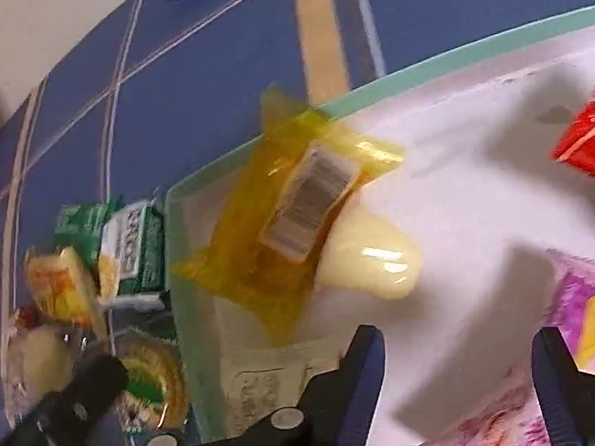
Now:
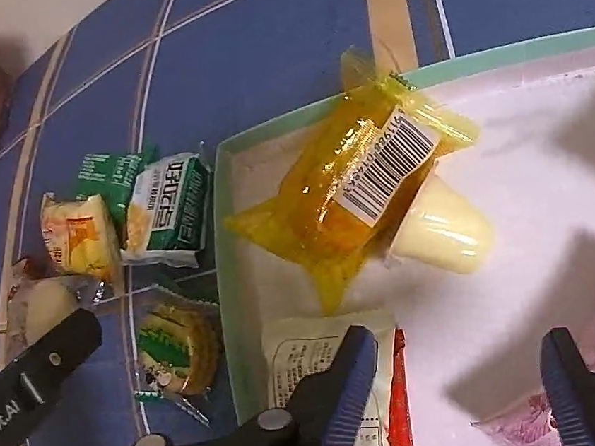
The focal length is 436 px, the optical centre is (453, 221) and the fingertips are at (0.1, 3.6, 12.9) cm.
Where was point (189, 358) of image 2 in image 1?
[163, 395]
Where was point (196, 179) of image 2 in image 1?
[154, 225]
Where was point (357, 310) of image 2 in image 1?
[301, 341]
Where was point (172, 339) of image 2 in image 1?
[147, 378]
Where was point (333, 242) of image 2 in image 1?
[269, 279]
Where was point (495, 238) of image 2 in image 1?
[426, 259]
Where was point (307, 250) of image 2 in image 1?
[247, 288]
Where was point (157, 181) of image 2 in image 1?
[121, 229]
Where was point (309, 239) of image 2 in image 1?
[247, 278]
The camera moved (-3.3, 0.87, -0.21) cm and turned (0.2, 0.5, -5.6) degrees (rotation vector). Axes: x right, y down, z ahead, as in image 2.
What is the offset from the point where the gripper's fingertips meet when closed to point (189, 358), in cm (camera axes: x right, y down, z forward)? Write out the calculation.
Same point in image 1: (163, 395)
Lens distortion: too large to triangulate
Depth ≈ 18.0 cm
Right of the camera ≈ -13.1 cm
Down from the camera ≈ 6.8 cm
From the fingertips = (right, down, depth) − fingertips = (-13.1, 6.8, 18.0) − (0.1, 3.6, 12.9) = (-13.2, 3.2, 5.1) cm
Is that point where the fingertips would close? no
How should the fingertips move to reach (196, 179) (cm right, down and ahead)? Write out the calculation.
Same point in image 1: (154, 225)
Lens distortion: too large to triangulate
Depth ≈ 21.2 cm
Right of the camera ≈ -14.3 cm
Down from the camera ≈ -2.3 cm
From the fingertips = (right, down, depth) − fingertips = (-14.3, -2.3, 21.2) − (0.1, 3.6, 12.9) = (-14.4, -5.9, 8.3) cm
Is that point where the fingertips would close? no
